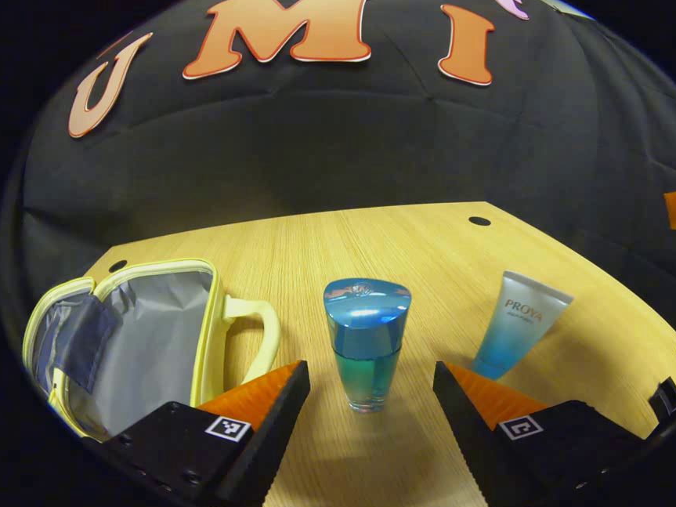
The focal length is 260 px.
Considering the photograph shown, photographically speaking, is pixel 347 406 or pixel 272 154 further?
pixel 272 154

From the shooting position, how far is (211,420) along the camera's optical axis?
0.218 feet

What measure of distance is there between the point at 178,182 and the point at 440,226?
1.882ft

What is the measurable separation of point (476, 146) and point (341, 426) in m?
0.659

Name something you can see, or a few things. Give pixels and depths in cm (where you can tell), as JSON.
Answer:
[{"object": "blue-capped bottle", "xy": [366, 342], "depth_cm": 9.3}, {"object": "small pale yellow suitcase", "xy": [128, 342]}, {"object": "wooden table", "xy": [403, 248], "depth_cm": 39.3}]

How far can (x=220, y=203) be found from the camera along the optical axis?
0.517 m

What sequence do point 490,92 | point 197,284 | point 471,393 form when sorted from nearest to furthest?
point 471,393 → point 197,284 → point 490,92

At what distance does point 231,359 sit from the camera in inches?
8.25

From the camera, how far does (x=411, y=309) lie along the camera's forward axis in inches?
10.36

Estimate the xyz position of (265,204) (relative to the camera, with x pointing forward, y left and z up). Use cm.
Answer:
(54.1, 16.4, 12.4)

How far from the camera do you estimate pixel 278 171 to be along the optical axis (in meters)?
0.494

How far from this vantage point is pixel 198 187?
47.9 centimetres

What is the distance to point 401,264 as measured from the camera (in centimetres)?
34.9

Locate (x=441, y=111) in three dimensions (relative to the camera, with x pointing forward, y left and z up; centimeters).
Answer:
(43.5, -21.4, 36.0)

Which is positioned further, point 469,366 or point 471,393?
point 469,366

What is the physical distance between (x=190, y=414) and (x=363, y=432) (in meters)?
0.134

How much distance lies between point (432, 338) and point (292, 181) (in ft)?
1.452

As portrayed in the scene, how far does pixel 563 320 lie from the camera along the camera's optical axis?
20.5cm
